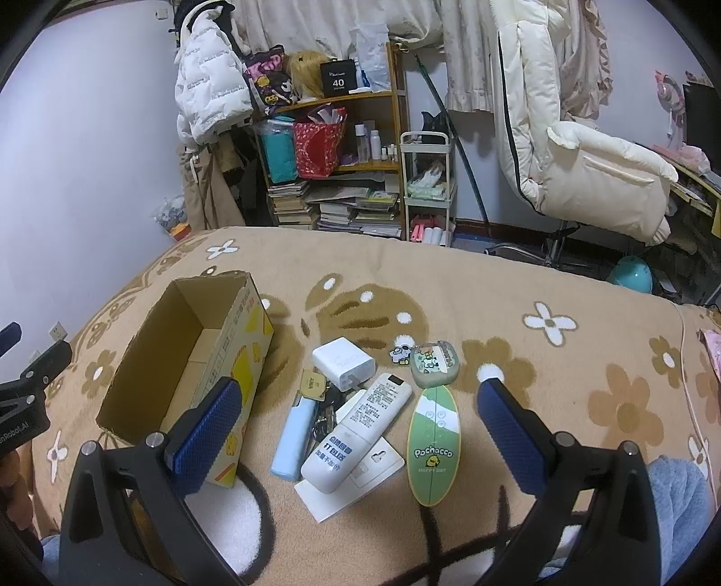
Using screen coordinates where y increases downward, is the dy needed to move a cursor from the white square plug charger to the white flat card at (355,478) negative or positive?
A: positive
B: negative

A

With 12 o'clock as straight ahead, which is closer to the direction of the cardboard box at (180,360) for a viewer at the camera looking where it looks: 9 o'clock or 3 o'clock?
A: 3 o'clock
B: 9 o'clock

B

